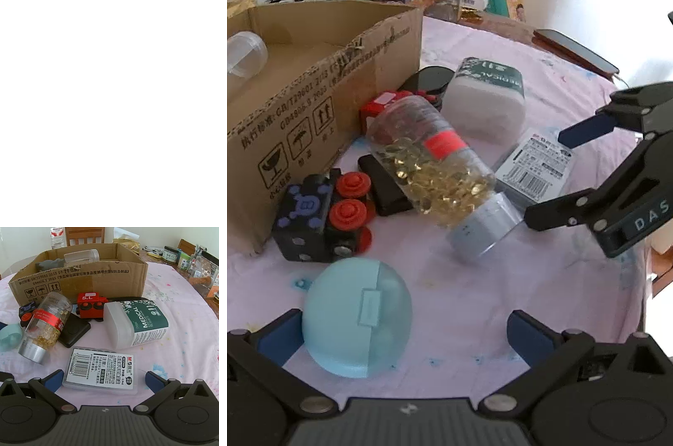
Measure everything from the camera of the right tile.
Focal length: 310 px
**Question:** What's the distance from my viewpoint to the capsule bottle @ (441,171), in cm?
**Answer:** It's roughly 15.1 cm from the lens.

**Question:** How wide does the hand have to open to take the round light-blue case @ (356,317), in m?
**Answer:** Probably around 0.047 m.

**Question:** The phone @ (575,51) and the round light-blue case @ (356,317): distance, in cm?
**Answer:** I'd say 52.7 cm.

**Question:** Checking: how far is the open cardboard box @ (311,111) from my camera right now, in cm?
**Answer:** Looks like 16.2 cm.

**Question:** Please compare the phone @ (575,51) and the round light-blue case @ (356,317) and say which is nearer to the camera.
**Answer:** the round light-blue case

